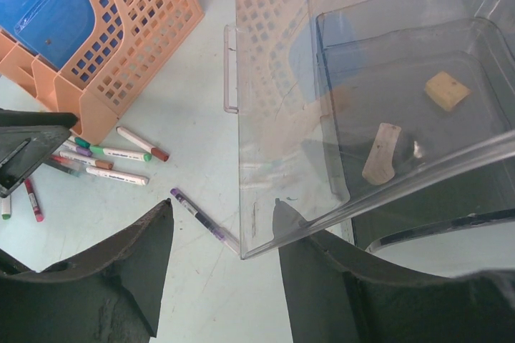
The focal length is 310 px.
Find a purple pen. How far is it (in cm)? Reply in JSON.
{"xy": [84, 151], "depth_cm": 54.4}
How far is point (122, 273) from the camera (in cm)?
7.6
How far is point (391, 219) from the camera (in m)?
0.365
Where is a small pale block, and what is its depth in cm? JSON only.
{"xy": [446, 91], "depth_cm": 28.2}
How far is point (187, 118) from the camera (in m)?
0.513
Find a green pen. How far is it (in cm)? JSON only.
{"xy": [139, 156], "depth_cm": 50.4}
